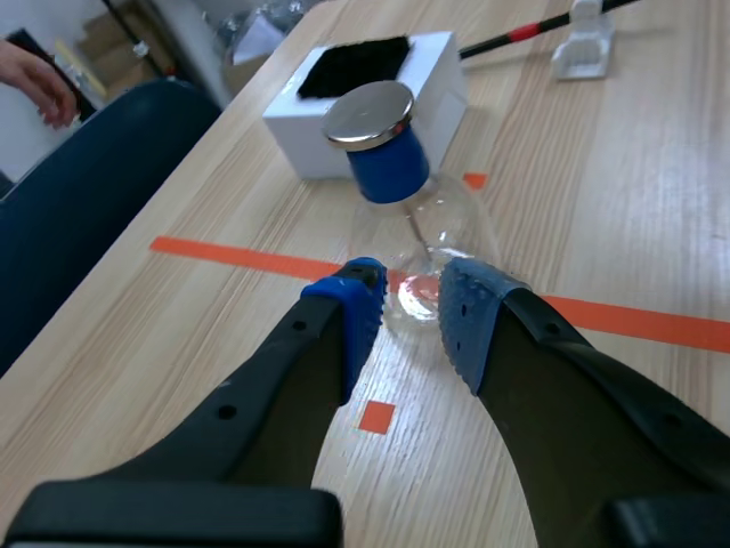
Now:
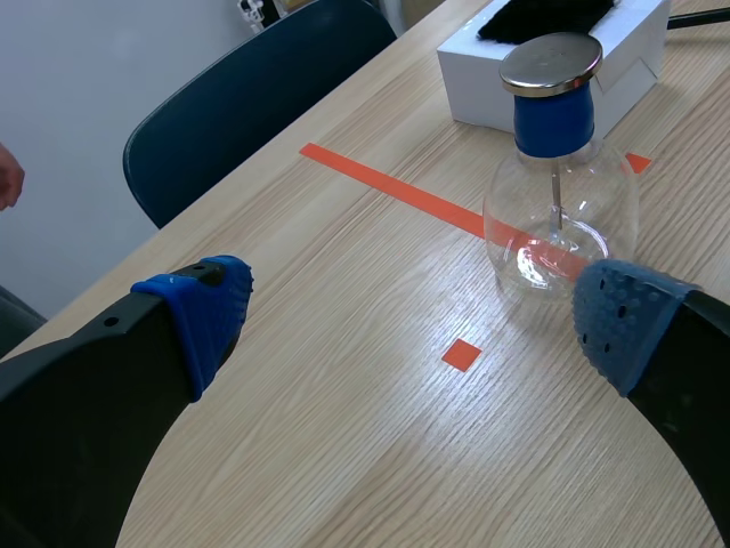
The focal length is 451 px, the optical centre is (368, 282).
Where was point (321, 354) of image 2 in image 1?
hidden
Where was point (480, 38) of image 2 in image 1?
[301, 97]
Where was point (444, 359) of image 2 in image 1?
[361, 427]
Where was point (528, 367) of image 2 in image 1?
[445, 406]
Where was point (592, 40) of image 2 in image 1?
[400, 85]
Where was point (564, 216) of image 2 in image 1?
[429, 248]
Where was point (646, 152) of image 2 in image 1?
[480, 169]
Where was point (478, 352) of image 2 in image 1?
[392, 408]
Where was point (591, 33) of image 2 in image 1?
[398, 78]
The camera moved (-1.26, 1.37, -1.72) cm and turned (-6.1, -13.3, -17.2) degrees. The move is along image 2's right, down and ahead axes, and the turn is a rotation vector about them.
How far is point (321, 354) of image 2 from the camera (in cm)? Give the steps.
Same point in image 1: hidden, so can't triangulate
Depth ≈ 34.7 cm
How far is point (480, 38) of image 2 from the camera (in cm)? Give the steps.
Same point in image 1: (301, 97)
Lens distortion: small
Corrected for the turn = (301, 97) rotated by (6.1, 13.3, 17.2) degrees = (473, 41)
Shift in x = 473 - 480 = -7 px, too small to triangulate
Depth ≈ 40.3 cm
